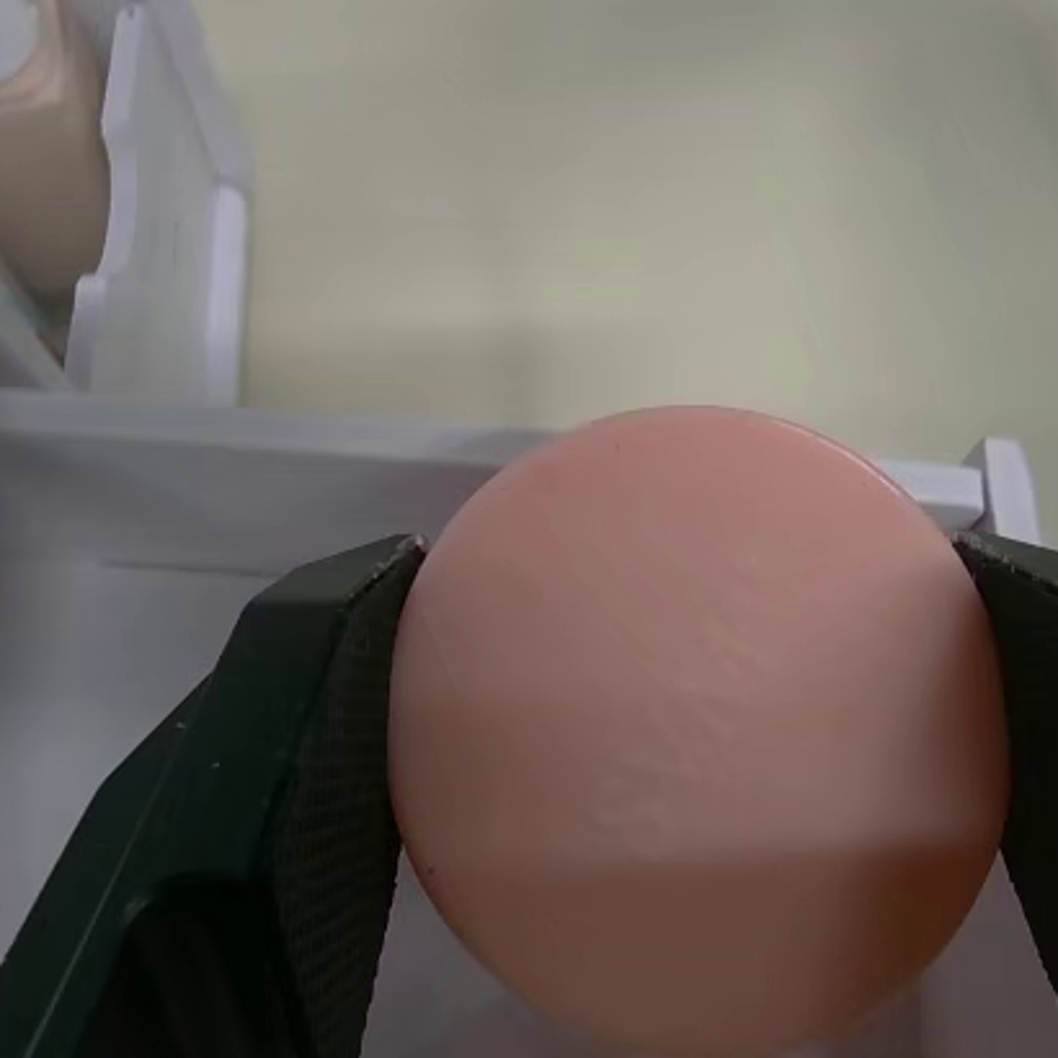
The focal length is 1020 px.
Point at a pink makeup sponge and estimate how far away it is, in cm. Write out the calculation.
Position in the image: (703, 759)
Endpoints: (699, 409), (699, 1056)
Apparent size = 1056 − 409 = 647 px
Actual size ≈ 5.0 cm
Distance from the camera = focal length × actual size / apparent size = 1020 × 5.0 / 647 = 7.9 cm
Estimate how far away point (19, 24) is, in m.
0.184
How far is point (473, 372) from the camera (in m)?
0.243
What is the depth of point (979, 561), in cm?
8.6
